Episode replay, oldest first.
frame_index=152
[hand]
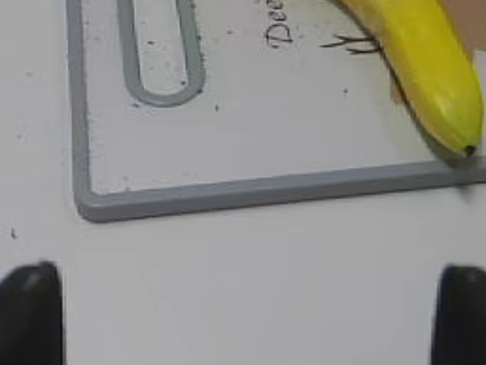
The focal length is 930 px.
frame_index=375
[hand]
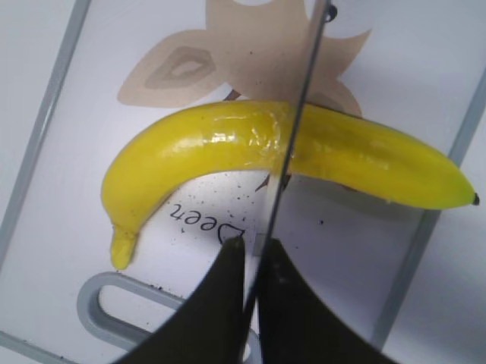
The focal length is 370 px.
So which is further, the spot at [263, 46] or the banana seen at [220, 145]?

The spot at [263, 46].

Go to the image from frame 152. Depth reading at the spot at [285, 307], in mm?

Approximately 387 mm.

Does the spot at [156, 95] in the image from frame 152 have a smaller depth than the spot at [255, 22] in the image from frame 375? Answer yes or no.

No.

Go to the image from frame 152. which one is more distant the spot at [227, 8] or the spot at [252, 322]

The spot at [227, 8].

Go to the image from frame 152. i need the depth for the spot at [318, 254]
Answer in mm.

Approximately 403 mm.

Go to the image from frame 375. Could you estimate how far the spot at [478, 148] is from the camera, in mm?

Approximately 199 mm.

